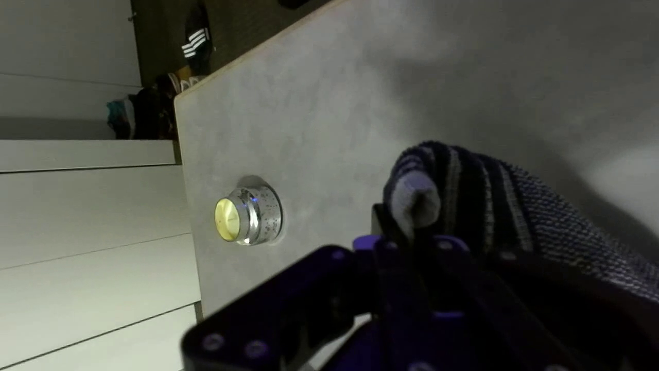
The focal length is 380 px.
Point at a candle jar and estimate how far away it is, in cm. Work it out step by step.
Pixel: (252, 215)
Opposite edges: (215, 222), (282, 209)
Size in the image = √((282 − 215)² + (222 − 209)²) = 68 px
Real size ≈ 8.7 cm
Depth = focal length × real size ÷ size in the image = 380 × 8.7 ÷ 68 = 48.6 cm
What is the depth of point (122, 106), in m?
2.621
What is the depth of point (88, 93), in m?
2.570
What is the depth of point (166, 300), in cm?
247.1
